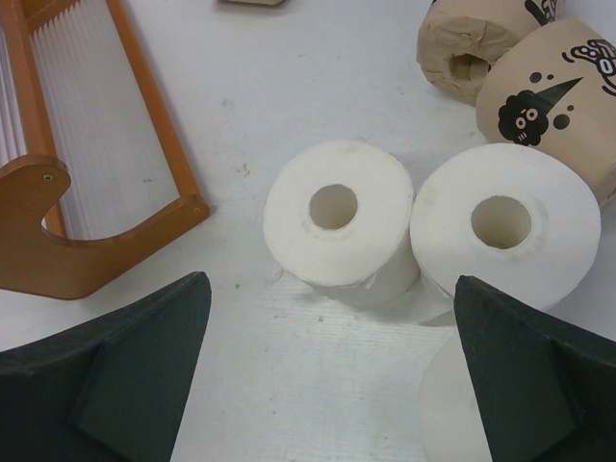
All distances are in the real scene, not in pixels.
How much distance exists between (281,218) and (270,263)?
0.12m

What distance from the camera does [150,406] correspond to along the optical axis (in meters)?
0.10

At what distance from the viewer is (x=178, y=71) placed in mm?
550

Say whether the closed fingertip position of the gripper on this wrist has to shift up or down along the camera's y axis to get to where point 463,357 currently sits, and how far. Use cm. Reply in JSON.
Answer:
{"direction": "down", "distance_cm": 5.5}

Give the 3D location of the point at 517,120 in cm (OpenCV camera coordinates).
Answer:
(14.8, -7.8, 28.4)

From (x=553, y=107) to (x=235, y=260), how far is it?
30.8 centimetres

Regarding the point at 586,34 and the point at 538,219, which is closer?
the point at 538,219

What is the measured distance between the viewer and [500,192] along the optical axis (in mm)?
254

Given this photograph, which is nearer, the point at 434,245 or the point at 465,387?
the point at 465,387

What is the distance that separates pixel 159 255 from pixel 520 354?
0.43 metres

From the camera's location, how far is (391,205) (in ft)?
0.91

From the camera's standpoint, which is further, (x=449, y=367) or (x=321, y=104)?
(x=321, y=104)

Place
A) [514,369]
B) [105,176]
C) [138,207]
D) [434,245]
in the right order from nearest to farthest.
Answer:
[514,369] < [434,245] < [138,207] < [105,176]

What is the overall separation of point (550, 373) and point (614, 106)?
0.24 meters

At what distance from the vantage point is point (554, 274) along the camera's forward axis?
229 mm

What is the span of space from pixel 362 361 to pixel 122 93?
0.47 m

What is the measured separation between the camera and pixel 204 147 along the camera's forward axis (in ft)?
1.61

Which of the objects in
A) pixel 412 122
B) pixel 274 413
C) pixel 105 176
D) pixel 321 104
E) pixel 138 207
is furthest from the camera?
pixel 105 176

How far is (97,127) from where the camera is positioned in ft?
1.86

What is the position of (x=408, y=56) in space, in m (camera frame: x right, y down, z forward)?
(0.107, -0.185, 0.434)

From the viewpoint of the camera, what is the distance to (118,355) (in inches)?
3.54

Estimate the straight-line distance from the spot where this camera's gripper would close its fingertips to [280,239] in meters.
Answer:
0.15

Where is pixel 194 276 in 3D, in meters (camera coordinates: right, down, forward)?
(-0.036, 0.015, 0.139)

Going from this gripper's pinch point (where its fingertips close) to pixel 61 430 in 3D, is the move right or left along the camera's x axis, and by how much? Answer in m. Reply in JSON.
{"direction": "left", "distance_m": 0.050}

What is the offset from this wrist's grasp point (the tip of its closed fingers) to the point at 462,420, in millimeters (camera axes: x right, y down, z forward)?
(77, 86, 74)

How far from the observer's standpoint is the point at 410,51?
1.427 ft
